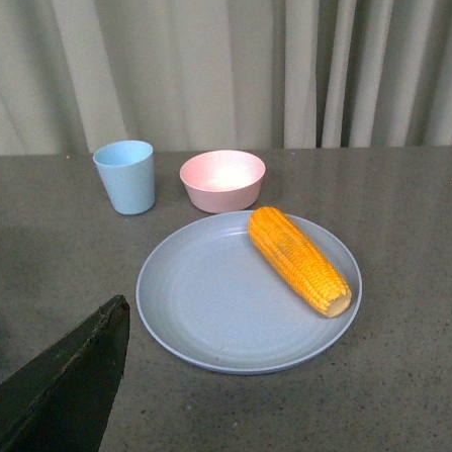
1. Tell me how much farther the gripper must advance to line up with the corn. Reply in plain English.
Estimated 26.6 centimetres.
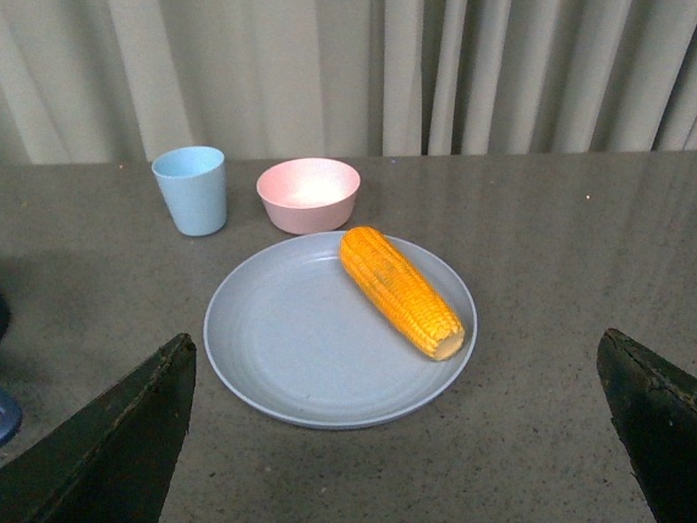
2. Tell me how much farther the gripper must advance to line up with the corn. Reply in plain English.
Estimated 26.5 centimetres.
